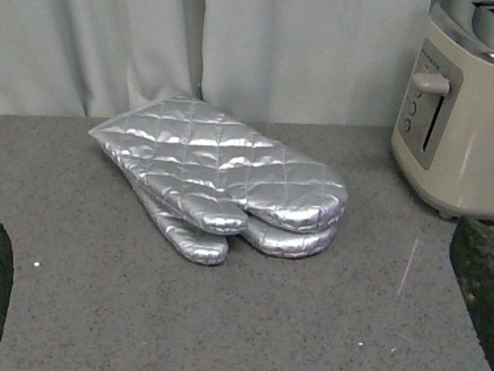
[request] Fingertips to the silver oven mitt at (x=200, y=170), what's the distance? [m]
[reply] 0.440 metres
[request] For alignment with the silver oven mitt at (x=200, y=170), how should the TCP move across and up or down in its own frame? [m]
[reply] right 0.016 metres and down 0.231 metres
